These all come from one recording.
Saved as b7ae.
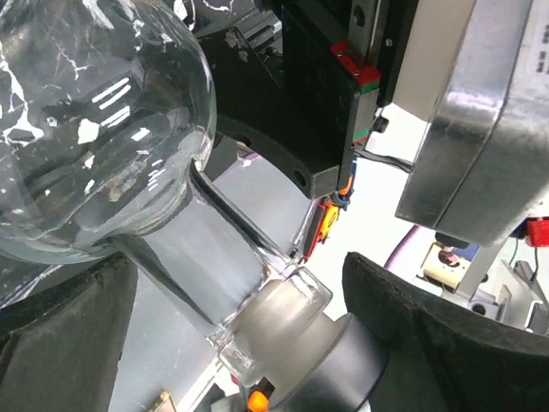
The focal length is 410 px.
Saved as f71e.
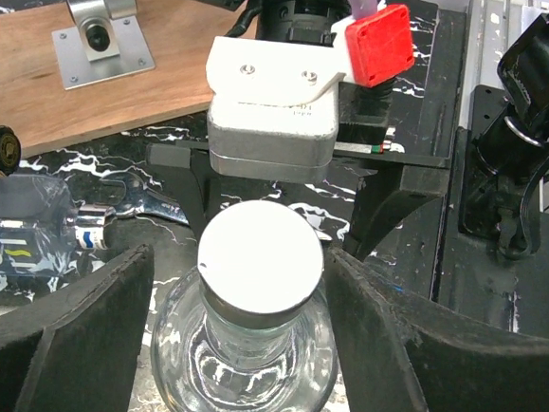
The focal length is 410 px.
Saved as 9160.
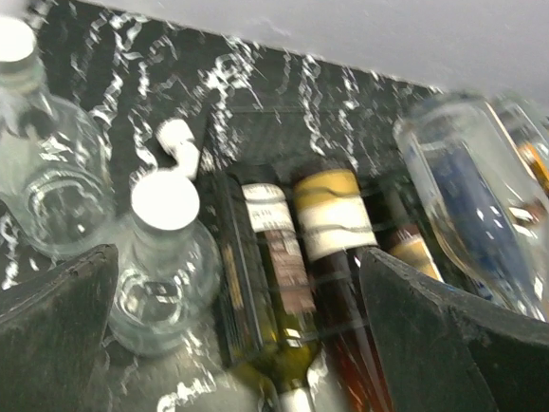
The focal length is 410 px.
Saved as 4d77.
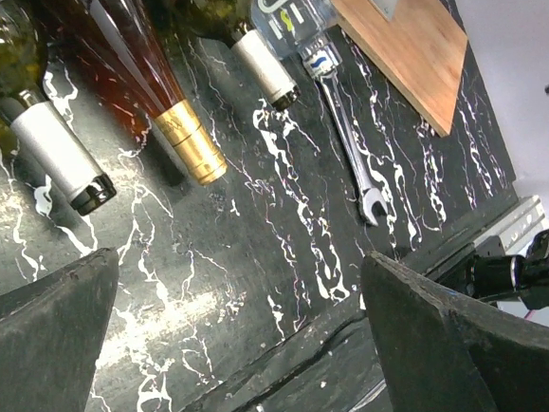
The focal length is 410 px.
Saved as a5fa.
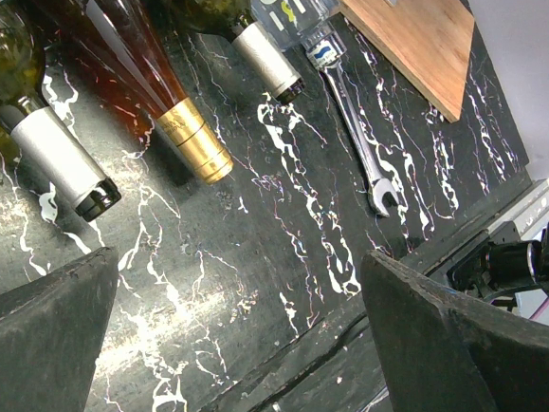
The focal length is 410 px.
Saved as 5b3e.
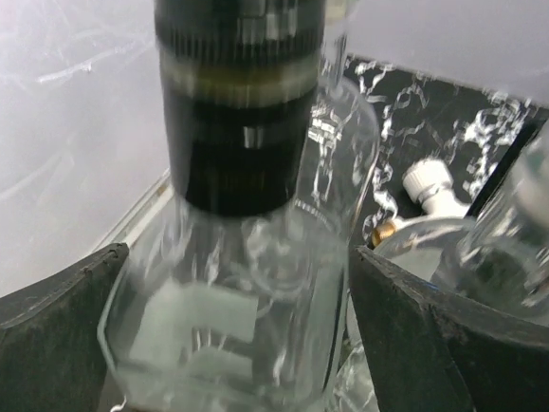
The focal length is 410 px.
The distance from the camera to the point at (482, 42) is 0.494 m.
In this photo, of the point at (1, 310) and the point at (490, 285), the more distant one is the point at (490, 285).
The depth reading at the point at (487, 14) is 0.473 m.
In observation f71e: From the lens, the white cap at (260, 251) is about 0.108 m away.
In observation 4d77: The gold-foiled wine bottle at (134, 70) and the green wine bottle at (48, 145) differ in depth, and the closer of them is the green wine bottle.
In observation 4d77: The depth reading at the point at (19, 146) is 0.272 m.
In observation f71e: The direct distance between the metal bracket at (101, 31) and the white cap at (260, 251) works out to 0.396 m.
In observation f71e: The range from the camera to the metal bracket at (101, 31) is 0.408 m.
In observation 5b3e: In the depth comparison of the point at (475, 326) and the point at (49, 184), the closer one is the point at (475, 326).
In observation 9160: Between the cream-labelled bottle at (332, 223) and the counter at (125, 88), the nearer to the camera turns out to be the cream-labelled bottle.
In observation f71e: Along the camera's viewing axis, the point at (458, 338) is 0.070 m out.
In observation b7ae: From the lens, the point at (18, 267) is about 0.285 m away.
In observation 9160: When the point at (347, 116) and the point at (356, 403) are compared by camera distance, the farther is the point at (347, 116).
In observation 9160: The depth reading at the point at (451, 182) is 0.371 m.
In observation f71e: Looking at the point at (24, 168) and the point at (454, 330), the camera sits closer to the point at (454, 330).
